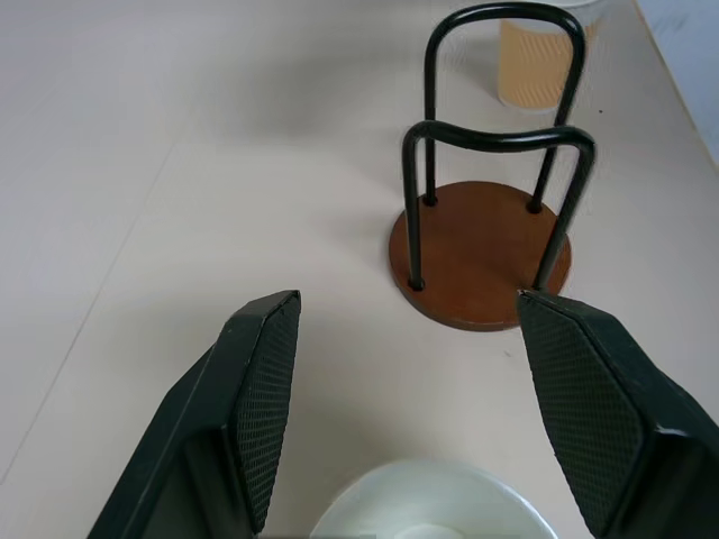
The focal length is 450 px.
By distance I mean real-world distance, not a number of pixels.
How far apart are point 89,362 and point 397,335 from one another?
0.599ft

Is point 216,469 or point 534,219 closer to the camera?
point 216,469

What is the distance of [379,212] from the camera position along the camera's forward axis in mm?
292

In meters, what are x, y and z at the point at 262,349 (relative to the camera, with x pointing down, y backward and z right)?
(0.013, -0.074, -0.016)

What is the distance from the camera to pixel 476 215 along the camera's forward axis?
0.891 ft

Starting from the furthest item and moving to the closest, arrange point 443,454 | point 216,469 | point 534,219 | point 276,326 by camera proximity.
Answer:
point 534,219, point 443,454, point 276,326, point 216,469

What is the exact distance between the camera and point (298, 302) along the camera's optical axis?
0.103m

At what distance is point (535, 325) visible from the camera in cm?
9.6

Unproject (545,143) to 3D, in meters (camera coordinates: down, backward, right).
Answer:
(-0.038, -0.129, 0.054)

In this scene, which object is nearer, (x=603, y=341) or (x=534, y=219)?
(x=603, y=341)

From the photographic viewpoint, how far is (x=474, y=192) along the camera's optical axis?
282 mm

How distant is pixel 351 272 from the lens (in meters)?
0.269

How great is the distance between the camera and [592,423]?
71 millimetres

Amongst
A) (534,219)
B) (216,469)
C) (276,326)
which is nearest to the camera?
(216,469)

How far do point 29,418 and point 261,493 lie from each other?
247mm

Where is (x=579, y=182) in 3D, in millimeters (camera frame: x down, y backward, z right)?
(-31, -155, 77)

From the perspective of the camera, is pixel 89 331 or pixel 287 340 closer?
pixel 287 340

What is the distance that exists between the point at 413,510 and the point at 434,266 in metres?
0.125

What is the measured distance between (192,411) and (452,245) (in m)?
0.216

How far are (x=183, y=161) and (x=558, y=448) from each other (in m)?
0.342

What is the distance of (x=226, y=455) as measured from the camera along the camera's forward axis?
61mm

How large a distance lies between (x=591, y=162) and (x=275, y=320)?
0.119 meters

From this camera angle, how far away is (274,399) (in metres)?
0.079
